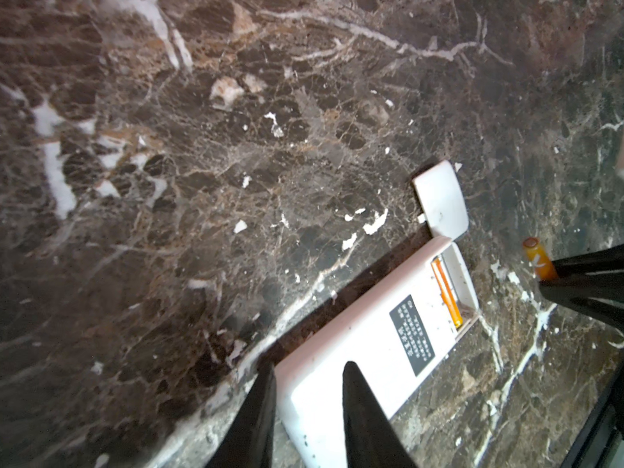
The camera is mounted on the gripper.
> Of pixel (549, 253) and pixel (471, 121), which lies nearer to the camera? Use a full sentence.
Of pixel (549, 253) and pixel (471, 121), the shallower in depth is pixel (471, 121).
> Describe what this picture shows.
A white plastic device with its battery compartment open lies on a dark marbled surface beside its detached cover, while a black gripper at the right holds an orange battery.
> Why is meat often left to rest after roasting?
So it keeps more of its juices
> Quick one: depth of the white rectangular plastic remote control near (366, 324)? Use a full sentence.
As far as I can tell, the white rectangular plastic remote control near (366, 324) is 128 mm from the camera.
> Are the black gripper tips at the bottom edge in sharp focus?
No, they look blurry
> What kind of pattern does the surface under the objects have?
Dark brown marbling with pale veins
